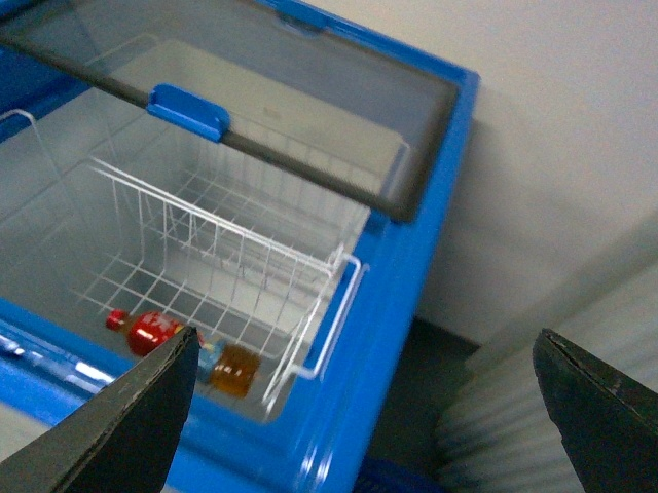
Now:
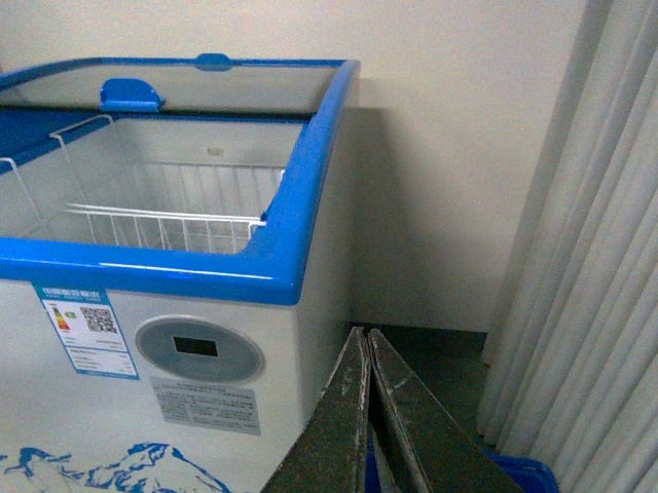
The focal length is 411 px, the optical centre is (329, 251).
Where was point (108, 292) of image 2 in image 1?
hidden
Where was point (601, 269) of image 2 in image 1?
hidden
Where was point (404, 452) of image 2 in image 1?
on the gripper
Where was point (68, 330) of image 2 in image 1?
hidden
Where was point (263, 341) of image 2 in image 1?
out of view
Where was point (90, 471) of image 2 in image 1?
hidden
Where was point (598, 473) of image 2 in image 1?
out of view
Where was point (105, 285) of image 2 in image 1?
hidden
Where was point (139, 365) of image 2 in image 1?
hidden
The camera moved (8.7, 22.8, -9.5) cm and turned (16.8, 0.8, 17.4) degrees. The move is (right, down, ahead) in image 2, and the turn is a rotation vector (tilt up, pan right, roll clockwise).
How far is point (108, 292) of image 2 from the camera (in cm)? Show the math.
Match in image 1: hidden, so can't triangulate
Depth ≈ 32.6 cm
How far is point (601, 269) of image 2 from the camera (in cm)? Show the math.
Match in image 1: hidden, so can't triangulate
Depth ≈ 57.4 cm
